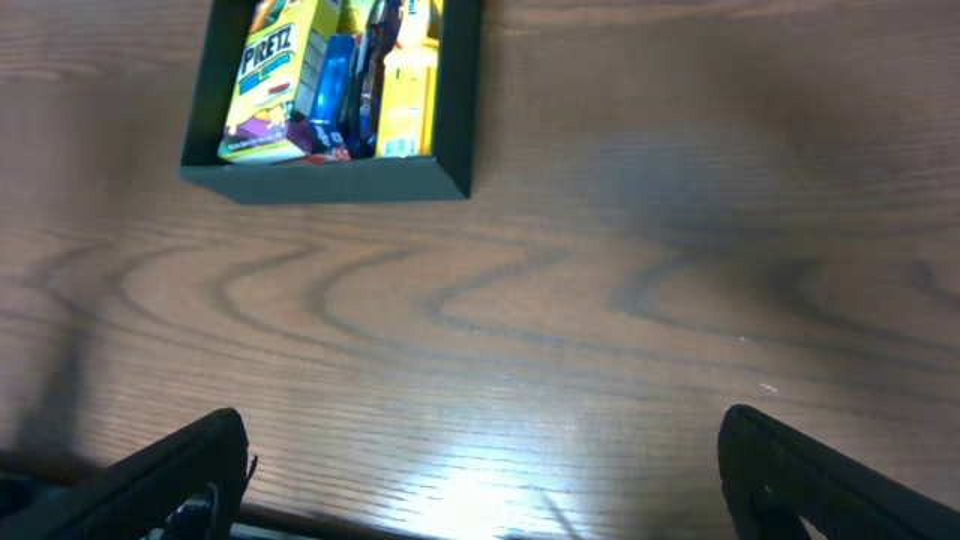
1. How far do the fingertips need to slide left or right to match up with the box @ (x=428, y=177)? No need to be exact. Write numbers in words.
thirty-five millimetres left
2. Forward gap along the gripper's axis between gripper tips and the box @ (x=428, y=177)? No need to be exact. Write numbers in words.
two hundred sixty-one millimetres
